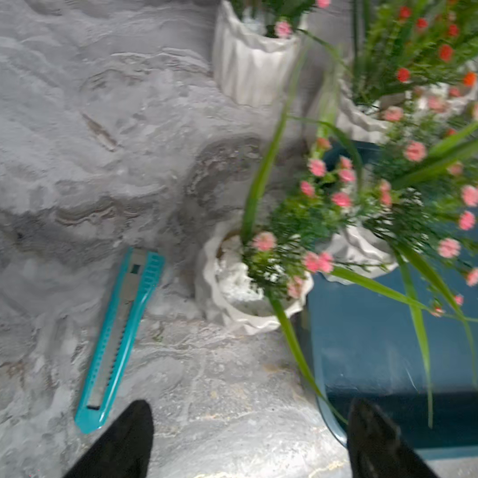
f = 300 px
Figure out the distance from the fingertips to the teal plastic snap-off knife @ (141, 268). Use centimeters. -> 19.9 centimeters
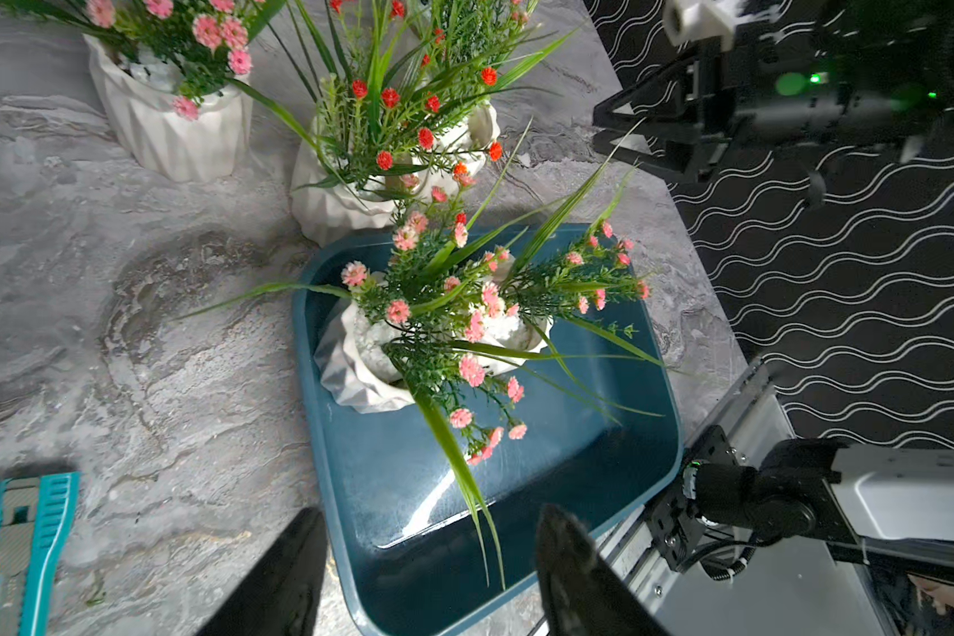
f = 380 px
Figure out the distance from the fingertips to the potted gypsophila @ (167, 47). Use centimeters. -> 25.2 centimeters
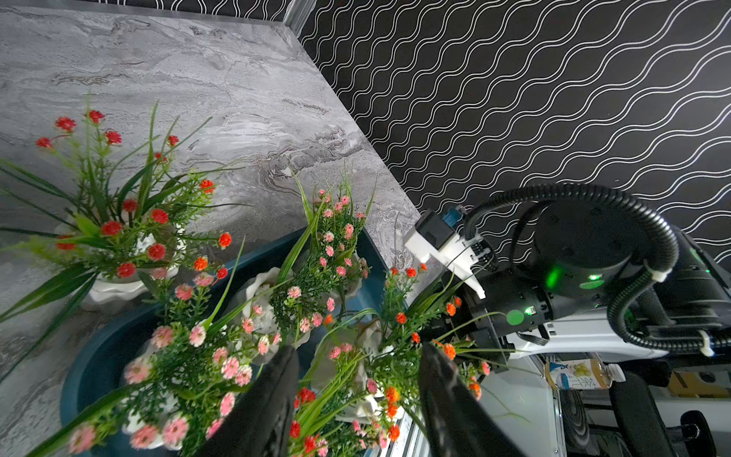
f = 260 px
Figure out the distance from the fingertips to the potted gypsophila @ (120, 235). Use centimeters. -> 17.5 centimeters
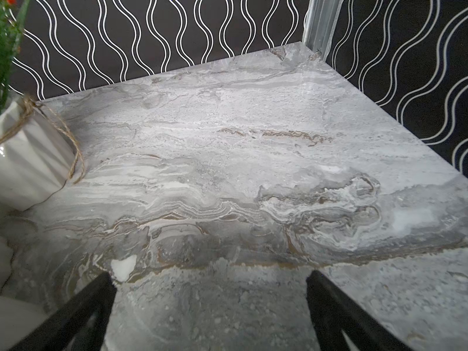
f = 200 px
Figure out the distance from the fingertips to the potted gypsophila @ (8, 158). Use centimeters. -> 20.3 centimeters
